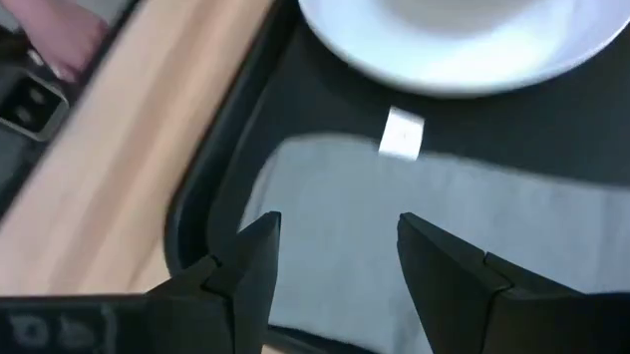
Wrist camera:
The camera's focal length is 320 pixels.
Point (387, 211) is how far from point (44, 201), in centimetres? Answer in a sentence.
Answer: Taking depth into account, point (44, 201) and point (387, 211) are 27.5 cm apart.
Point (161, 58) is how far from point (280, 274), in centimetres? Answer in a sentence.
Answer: Taking depth into account, point (280, 274) and point (161, 58) are 23.9 cm apart.
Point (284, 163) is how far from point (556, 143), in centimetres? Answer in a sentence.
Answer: Taking depth into account, point (556, 143) and point (284, 163) are 18.9 cm apart.
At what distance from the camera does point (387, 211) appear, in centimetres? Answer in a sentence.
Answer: Point (387, 211) appears at a camera distance of 20.7 cm.
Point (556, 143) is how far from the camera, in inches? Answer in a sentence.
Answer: From the viewpoint of this photo, point (556, 143) is 8.7 in away.
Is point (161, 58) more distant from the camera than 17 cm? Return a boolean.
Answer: true
